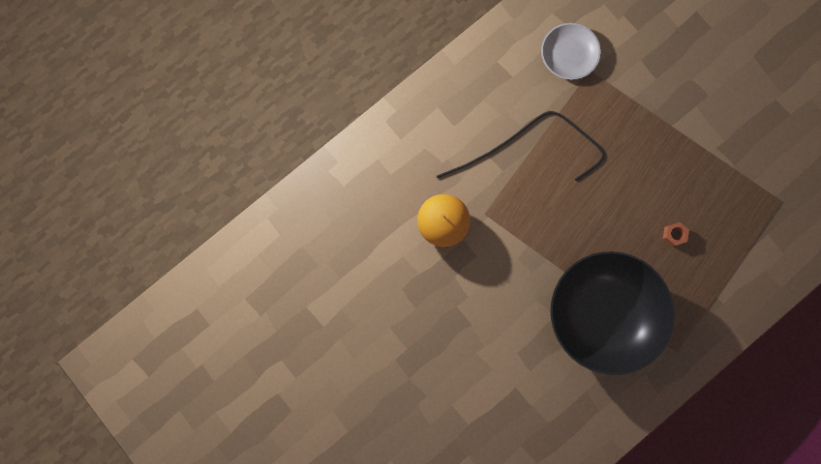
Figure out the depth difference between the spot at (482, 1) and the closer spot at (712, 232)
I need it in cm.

104.2

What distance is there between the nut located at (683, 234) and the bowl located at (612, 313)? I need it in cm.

16.4

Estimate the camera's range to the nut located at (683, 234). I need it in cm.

103.2

